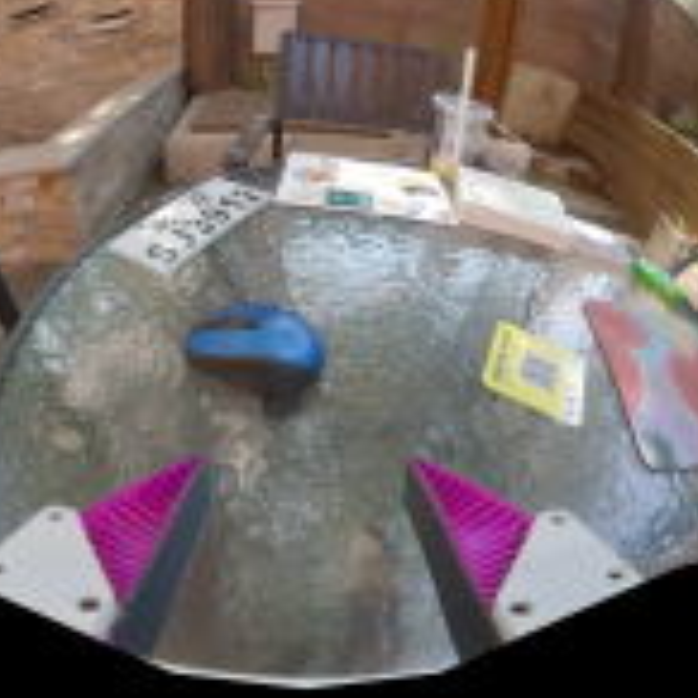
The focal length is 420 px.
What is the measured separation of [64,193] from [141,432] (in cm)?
143.1

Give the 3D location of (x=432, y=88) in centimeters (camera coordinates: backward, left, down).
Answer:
(-97.9, -25.0, -70.8)

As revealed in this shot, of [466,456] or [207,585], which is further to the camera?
[466,456]

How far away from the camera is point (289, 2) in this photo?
2.138 meters

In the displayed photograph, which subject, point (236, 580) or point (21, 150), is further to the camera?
point (21, 150)

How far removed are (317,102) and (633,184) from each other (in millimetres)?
2705

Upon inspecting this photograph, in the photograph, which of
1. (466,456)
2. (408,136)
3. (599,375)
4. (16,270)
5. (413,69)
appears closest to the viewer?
(466,456)

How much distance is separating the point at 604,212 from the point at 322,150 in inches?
83.53

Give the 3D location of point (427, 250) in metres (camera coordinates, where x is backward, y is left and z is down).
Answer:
(-0.405, -0.080, -0.096)

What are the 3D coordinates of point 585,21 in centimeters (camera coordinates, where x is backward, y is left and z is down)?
(-234.3, -227.0, -280.7)

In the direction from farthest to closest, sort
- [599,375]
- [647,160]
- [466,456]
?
1. [647,160]
2. [599,375]
3. [466,456]

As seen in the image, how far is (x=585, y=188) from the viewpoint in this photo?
9.293 ft

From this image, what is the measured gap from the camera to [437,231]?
1.430ft

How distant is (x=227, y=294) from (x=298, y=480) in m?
0.167

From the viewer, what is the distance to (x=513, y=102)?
280.0 cm

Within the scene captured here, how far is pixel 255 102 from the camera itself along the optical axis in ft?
7.183

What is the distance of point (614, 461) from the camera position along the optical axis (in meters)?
0.258

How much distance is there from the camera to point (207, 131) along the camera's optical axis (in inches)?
73.59

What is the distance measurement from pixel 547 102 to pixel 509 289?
3509 mm

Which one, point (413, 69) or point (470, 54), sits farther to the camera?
point (413, 69)

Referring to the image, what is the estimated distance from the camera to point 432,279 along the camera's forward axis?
0.375 metres

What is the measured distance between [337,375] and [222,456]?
96 millimetres

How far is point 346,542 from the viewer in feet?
0.676
